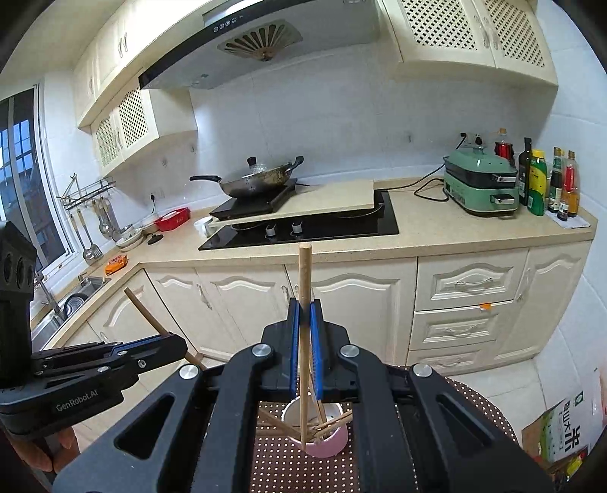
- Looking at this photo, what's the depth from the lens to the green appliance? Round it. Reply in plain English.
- Its depth is about 56 centimeters.
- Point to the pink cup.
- (327, 447)
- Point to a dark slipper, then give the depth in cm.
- I can't see the dark slipper here.
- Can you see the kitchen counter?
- Yes
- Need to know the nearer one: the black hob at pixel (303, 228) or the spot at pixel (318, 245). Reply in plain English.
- The spot at pixel (318, 245).
